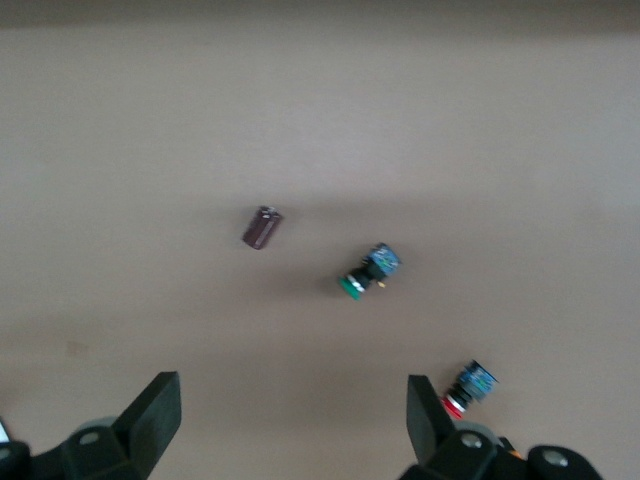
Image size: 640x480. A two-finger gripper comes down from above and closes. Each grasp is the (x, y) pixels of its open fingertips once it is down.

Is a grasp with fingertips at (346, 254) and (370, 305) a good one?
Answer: Yes

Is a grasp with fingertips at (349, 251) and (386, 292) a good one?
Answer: Yes

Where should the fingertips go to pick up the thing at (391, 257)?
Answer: [[354, 255], [384, 286]]

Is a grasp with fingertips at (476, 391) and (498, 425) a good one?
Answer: No

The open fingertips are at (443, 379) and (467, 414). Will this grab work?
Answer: Yes

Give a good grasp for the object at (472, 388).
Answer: [[449, 410], [491, 367]]

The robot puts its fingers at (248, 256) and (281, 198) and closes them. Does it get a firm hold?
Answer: Yes

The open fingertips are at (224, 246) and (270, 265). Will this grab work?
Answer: No

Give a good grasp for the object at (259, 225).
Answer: [[245, 216], [280, 237]]

